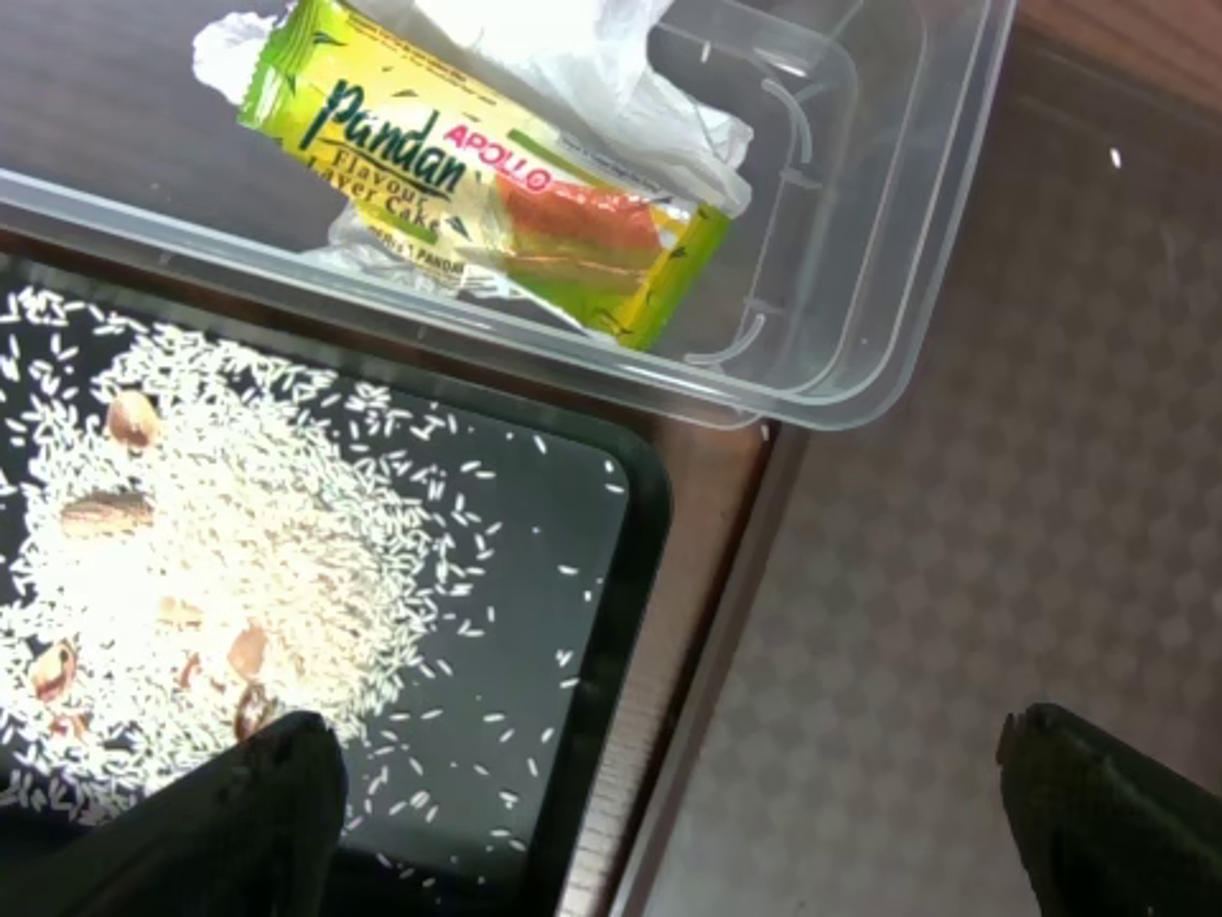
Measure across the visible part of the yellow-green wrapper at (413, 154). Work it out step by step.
True size: about 13.3 cm
Edge pixels: (258, 68), (679, 302)
Size in pixels = sqrt((679 - 258)^2 + (302 - 68)^2) = 482 px
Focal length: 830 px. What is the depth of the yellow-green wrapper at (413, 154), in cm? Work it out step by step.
Distance from the camera = focal length * true size / size in pixels = 830 * 13.3 / 482 = 22.9 cm
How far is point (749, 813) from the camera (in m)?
0.30
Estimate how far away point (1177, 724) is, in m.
0.32
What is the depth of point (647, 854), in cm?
29.5
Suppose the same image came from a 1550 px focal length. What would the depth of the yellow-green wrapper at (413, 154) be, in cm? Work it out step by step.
Distance from the camera = focal length * true size / size in pixels = 1550 * 13.3 / 482 = 42.8 cm
